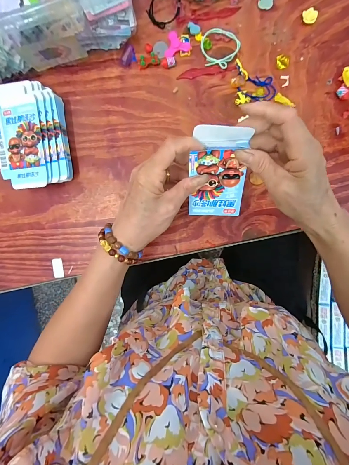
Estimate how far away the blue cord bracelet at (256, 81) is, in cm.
37.2
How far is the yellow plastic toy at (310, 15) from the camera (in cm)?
36.5
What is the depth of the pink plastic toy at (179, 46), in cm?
37.9
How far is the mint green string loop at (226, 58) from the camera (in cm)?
37.1
